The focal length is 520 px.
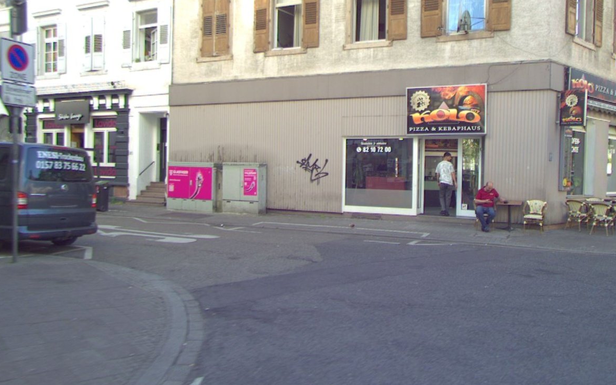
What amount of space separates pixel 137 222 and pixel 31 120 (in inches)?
458

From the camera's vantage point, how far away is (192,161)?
58.2ft

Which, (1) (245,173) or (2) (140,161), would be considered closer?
(1) (245,173)

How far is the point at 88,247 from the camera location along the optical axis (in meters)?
9.97

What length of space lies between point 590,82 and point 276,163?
30.9ft

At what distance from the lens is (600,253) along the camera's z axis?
33.6 feet

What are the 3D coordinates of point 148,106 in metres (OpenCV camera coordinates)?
(-6.05, -3.13, 19.61)

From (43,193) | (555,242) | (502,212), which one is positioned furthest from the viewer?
(502,212)

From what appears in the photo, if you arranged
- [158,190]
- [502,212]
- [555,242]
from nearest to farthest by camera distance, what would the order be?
[555,242], [502,212], [158,190]

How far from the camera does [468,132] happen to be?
14520 millimetres

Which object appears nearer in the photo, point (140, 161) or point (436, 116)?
point (436, 116)

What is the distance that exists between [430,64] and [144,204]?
11.3 metres

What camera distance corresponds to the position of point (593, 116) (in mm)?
15429

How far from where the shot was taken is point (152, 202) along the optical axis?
19297mm

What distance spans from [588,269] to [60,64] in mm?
20982

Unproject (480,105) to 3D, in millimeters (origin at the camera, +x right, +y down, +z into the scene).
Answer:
(4599, -2246, 13847)

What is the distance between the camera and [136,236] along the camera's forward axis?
11336mm

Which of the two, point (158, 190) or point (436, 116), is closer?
point (436, 116)

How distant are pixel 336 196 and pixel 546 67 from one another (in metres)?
6.75

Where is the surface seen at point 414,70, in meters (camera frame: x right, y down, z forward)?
(3.02, -3.35, 14.74)

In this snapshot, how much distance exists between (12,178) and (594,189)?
15.1 meters

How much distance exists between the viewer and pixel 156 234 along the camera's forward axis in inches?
463

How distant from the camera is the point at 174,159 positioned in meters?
18.1
